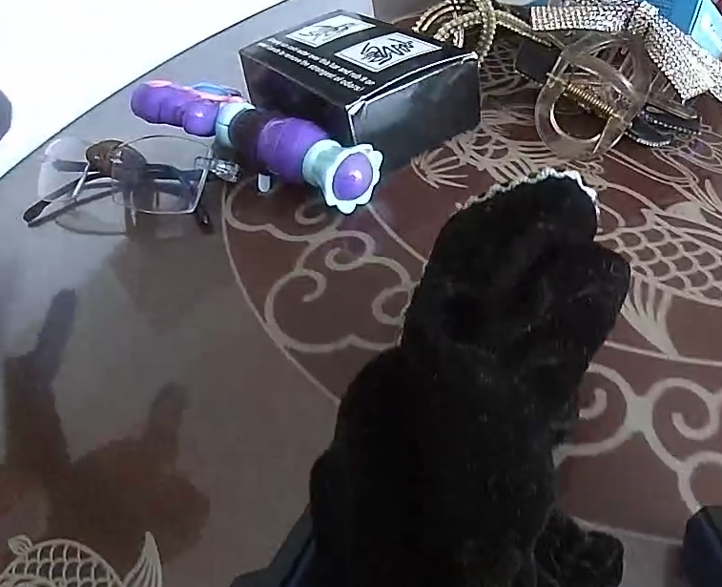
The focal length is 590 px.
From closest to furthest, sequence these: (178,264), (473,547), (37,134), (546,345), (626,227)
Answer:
(473,547) → (546,345) → (626,227) → (178,264) → (37,134)

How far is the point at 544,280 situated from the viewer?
0.347ft

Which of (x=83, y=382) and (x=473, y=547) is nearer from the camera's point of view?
(x=473, y=547)

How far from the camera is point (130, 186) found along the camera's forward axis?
0.855 feet

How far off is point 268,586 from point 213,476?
63 millimetres

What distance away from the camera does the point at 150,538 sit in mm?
137

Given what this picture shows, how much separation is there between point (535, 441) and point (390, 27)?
0.211 metres

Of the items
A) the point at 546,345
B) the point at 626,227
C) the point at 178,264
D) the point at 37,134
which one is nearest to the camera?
the point at 546,345

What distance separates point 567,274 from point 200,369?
0.112 metres

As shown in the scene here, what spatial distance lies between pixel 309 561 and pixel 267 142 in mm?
155

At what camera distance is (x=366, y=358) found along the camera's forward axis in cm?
16.0

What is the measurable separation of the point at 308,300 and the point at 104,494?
8.5 cm

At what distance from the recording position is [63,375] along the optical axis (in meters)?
0.186

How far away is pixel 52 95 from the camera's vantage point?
328 mm

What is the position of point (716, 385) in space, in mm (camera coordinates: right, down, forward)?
(90, 22, 129)

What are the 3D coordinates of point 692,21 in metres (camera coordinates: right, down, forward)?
(0.116, -0.108, 0.178)

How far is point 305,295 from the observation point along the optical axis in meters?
0.182

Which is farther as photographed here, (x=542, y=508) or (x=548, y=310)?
(x=548, y=310)

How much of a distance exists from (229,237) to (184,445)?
85 mm

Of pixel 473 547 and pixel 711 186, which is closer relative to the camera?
pixel 473 547

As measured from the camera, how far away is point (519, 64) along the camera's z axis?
8.34 inches

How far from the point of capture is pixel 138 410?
167 mm

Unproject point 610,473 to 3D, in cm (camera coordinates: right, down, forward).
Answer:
(5.6, 4.1, 12.1)
